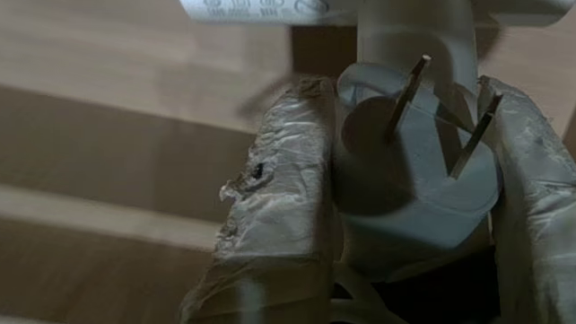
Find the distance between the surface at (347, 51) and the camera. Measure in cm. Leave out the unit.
37.4
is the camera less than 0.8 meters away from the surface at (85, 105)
Yes
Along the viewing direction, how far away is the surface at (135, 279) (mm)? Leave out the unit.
296
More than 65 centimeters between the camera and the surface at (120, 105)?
No
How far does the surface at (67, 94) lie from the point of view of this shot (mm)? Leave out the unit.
411
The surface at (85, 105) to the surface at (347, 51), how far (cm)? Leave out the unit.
18.1
